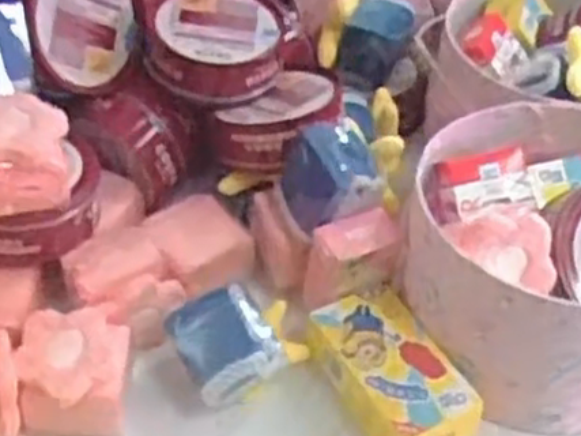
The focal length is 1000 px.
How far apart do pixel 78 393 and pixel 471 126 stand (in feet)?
1.215

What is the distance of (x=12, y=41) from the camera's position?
0.754 m

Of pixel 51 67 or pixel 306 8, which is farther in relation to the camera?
pixel 306 8

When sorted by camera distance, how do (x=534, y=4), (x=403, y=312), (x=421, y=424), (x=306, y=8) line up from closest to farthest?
(x=421, y=424) < (x=403, y=312) < (x=534, y=4) < (x=306, y=8)

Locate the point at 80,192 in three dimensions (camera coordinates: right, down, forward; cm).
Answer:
(-16.7, -2.0, 79.2)

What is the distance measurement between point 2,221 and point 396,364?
0.313 m

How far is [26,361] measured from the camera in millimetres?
718

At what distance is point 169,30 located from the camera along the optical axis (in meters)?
0.836

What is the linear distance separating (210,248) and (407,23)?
0.331m

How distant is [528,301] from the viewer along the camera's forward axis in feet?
2.256

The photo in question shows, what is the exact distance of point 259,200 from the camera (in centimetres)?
85.1

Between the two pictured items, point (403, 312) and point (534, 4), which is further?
point (534, 4)

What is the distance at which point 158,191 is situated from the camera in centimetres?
87.0

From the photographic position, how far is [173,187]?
2.876ft

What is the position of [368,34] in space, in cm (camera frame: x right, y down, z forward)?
(7.6, -18.0, 97.8)

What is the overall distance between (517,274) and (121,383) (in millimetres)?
297

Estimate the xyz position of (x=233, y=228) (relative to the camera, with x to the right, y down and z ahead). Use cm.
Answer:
(-4.9, 0.8, 84.6)

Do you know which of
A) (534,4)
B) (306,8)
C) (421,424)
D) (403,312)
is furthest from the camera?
(306,8)

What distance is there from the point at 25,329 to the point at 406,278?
0.987ft

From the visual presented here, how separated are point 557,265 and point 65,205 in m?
0.371

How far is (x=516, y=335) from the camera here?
712 mm

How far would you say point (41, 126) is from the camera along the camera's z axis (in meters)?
0.726
